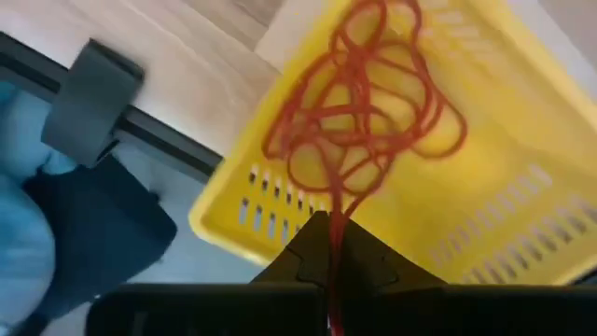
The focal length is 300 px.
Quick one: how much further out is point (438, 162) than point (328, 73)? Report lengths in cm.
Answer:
2.7 cm
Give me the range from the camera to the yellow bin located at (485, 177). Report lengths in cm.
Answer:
16.9 cm
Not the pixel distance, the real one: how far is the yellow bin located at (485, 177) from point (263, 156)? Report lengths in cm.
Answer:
12.4 cm
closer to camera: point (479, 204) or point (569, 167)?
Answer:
point (569, 167)
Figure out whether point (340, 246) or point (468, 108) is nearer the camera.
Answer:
point (340, 246)
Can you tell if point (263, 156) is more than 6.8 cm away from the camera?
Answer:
yes
